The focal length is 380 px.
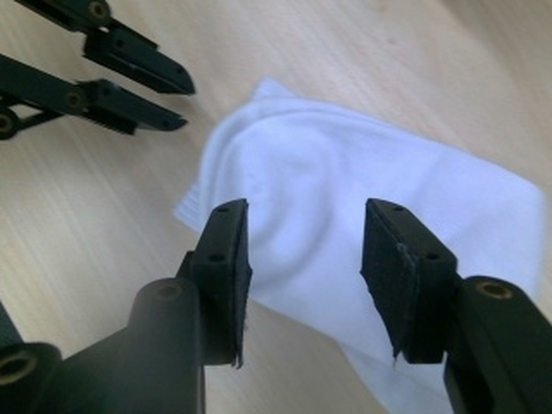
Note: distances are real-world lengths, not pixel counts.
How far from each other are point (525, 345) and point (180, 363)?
0.165ft

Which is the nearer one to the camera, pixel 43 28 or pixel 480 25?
pixel 480 25

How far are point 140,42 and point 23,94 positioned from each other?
0.046 m

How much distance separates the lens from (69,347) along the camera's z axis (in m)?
0.189

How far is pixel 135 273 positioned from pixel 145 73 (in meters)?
0.095

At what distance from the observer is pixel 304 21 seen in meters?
0.170

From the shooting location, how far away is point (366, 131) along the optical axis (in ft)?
0.543

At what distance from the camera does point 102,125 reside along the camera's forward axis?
14.5 cm

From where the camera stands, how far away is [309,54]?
0.558ft

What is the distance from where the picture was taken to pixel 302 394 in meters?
0.171

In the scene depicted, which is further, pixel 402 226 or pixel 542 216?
pixel 542 216

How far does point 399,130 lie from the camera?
6.45 inches

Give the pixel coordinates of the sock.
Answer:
(392,199)

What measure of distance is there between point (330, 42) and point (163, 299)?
5.63 inches

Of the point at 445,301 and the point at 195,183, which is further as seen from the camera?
the point at 195,183

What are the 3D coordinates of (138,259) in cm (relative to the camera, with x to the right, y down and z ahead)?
(-6.7, 2.6, 18.3)

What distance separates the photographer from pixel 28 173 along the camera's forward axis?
193 millimetres

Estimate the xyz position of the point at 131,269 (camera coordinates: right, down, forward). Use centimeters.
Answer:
(-7.1, 3.1, 18.4)
